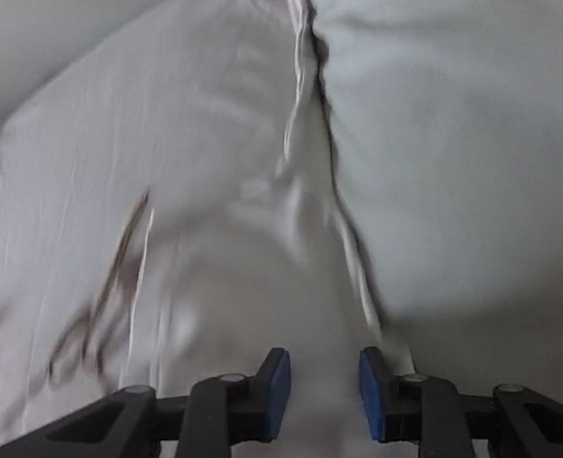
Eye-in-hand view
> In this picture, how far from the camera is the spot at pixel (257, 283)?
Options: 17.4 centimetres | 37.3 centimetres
17.4 centimetres
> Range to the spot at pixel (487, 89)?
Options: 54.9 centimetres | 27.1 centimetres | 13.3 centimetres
13.3 centimetres
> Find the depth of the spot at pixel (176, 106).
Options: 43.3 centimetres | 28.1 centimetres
28.1 centimetres
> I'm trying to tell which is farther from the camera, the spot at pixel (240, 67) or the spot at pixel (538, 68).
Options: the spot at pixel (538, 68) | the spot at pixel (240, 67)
the spot at pixel (240, 67)
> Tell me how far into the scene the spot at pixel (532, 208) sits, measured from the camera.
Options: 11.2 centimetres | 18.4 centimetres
11.2 centimetres
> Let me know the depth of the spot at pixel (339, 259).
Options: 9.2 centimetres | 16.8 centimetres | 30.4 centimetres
16.8 centimetres
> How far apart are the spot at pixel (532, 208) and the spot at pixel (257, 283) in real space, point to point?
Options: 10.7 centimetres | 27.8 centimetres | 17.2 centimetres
10.7 centimetres
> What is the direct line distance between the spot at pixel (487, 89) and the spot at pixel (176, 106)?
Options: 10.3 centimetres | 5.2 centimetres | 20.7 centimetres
20.7 centimetres
